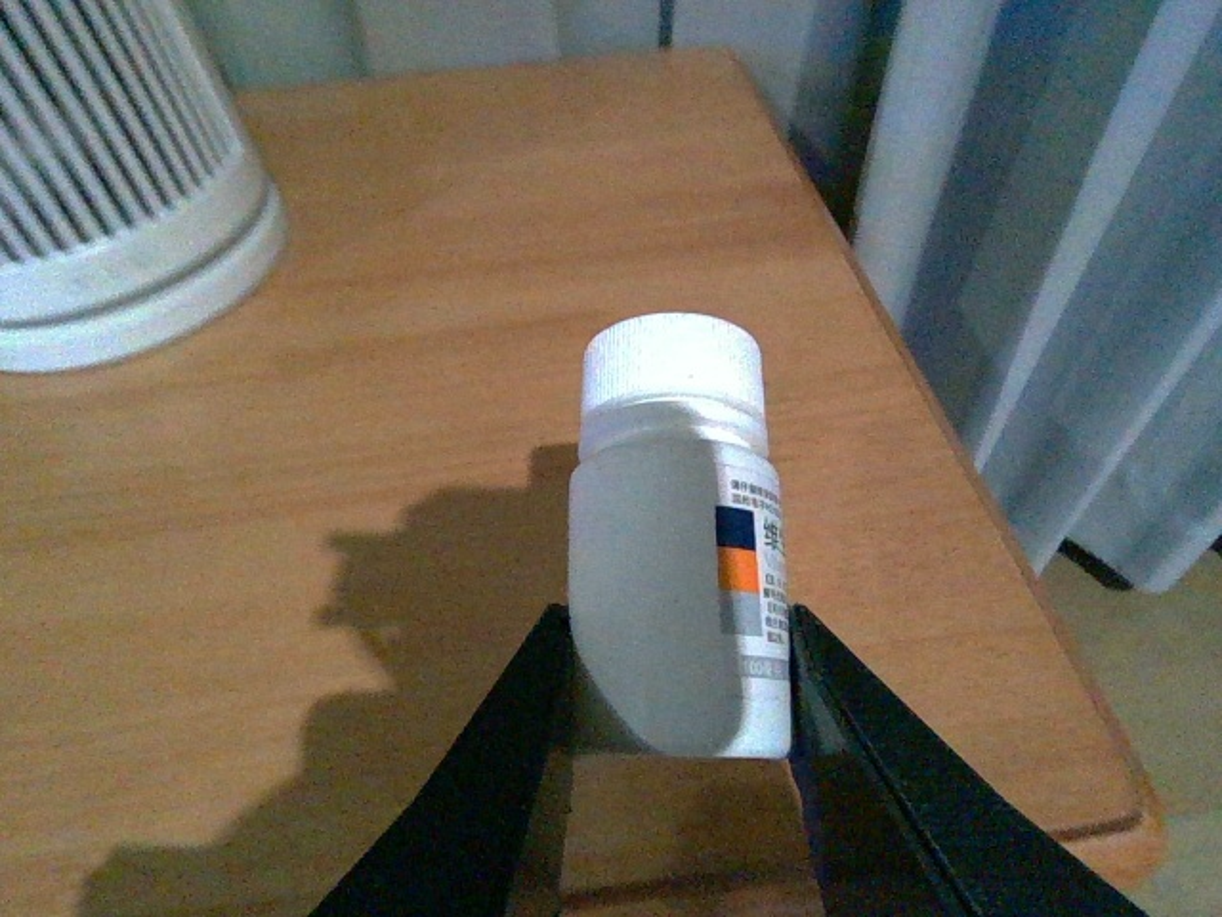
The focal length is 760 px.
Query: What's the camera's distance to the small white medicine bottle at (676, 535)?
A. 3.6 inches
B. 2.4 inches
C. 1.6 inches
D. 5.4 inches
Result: A.
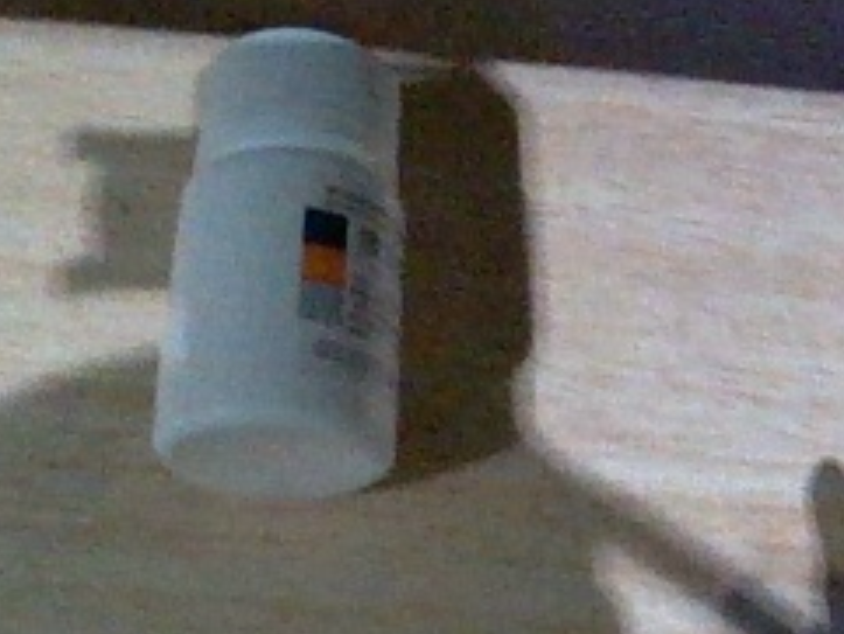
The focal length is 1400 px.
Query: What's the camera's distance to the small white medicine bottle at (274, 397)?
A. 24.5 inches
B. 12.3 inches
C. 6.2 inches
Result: C.
